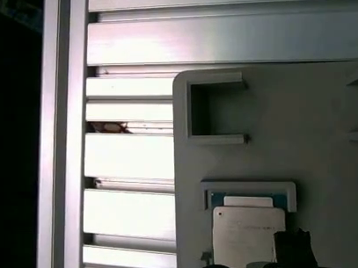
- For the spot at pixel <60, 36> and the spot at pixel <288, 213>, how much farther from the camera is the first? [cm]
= 4.0
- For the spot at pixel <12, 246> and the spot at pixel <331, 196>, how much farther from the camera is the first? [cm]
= 91.9
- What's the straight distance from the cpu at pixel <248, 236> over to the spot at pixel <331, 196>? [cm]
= 5.4
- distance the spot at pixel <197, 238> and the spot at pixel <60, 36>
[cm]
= 16.8
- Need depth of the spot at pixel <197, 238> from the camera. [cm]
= 22.1
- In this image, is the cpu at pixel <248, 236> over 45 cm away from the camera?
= no
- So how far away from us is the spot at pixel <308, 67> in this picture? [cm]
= 20.5
